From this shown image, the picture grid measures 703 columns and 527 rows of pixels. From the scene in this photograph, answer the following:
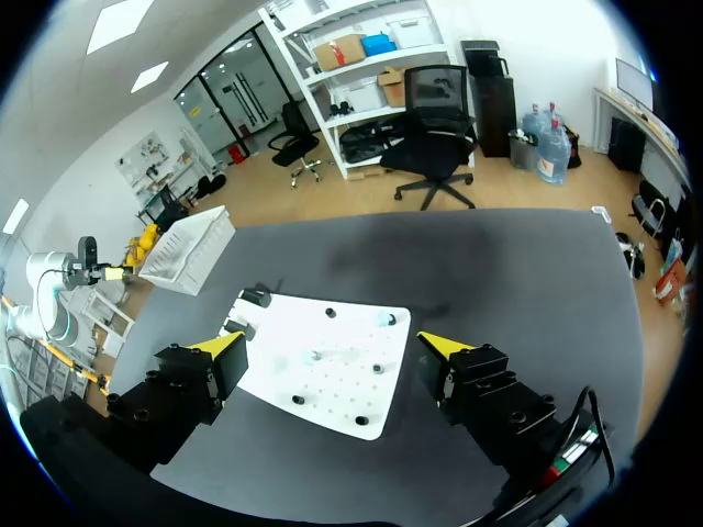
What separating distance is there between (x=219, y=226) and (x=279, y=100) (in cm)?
379.3

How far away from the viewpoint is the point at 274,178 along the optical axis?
2787 mm

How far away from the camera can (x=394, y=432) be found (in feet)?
0.594

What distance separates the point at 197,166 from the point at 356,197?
13.070ft

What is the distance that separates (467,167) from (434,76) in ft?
2.638

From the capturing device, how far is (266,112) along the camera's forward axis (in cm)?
345.3

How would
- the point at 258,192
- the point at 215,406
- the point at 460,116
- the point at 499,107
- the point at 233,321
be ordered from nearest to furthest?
the point at 215,406 < the point at 233,321 < the point at 460,116 < the point at 499,107 < the point at 258,192

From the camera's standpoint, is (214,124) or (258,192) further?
(214,124)

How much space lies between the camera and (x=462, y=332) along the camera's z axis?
22.4 cm

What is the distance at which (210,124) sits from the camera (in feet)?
12.013

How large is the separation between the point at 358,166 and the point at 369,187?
353mm

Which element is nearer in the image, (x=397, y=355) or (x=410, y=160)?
(x=397, y=355)

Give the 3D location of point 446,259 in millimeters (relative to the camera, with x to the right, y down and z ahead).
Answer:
(147, 5, 294)

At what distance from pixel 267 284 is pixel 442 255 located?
292 mm

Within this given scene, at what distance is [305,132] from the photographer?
6.970 feet

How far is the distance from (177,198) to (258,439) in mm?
4776

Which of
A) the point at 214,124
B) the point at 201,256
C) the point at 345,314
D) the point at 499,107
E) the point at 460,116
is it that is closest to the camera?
the point at 345,314

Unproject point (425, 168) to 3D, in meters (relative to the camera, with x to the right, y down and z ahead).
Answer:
(0.453, -0.455, 1.092)

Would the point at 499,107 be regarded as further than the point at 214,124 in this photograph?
No

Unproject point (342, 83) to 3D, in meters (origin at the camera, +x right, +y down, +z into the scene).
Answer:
(0.034, -1.556, 1.686)

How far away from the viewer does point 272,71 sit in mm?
2797

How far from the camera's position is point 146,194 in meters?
3.098

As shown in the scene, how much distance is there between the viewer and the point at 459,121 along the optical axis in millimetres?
1141
